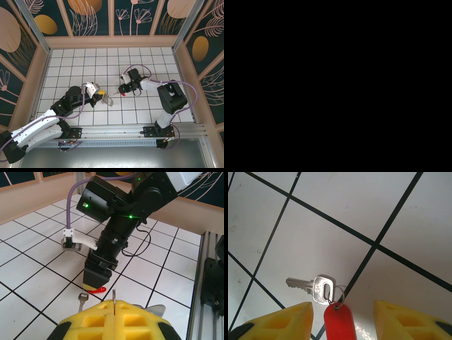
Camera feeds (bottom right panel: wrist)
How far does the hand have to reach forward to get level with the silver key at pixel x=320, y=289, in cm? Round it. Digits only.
3

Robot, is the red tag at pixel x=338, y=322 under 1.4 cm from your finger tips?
no

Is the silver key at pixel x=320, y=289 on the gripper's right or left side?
left

